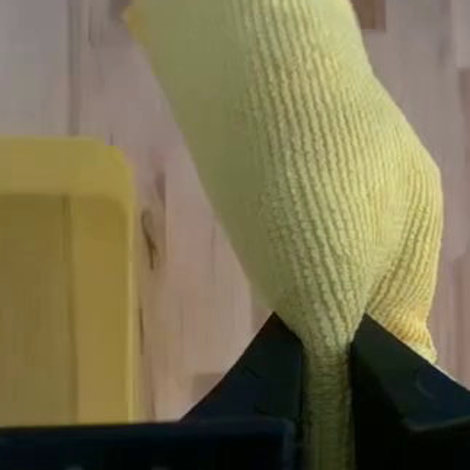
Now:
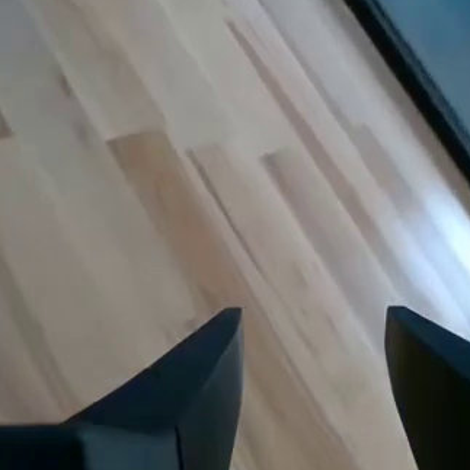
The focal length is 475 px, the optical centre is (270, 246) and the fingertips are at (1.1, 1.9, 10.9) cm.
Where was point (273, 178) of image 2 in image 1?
out of view
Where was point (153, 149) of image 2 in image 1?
out of view
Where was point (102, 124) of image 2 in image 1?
[461, 50]
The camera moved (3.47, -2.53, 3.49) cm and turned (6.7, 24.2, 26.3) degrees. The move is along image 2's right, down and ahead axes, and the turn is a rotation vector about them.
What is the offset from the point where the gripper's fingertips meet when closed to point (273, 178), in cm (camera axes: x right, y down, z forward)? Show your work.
Same point in image 1: out of view, so can't triangulate
Depth ≈ 32.8 cm
Right of the camera = (x - centre x) · depth / focal length = (273 - 270) · 32.8 / 475 = 0.2 cm
Down from the camera = (y - centre y) · depth / focal length = (178 - 246) · 32.8 / 475 = -4.7 cm
From the fingertips = (right, down, depth) - fingertips = (0.2, -4.7, 32.8) - (1.1, 1.9, 10.9) = (-0.9, -6.6, 21.9) cm
Between the fingers? no
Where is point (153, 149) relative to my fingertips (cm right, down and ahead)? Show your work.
Same point in image 1: out of view, so can't triangulate
Depth ≈ 29.6 cm
Right of the camera = (x - centre x) · depth / focal length = (153 - 270) · 29.6 / 475 = -7.3 cm
Down from the camera = (y - centre y) · depth / focal length = (149 - 246) · 29.6 / 475 = -6.0 cm
From the fingertips = (right, down, depth) - fingertips = (-7.3, -6.0, 29.6) - (1.1, 1.9, 10.9) = (-8.4, -7.9, 18.7) cm
Between the fingers? no
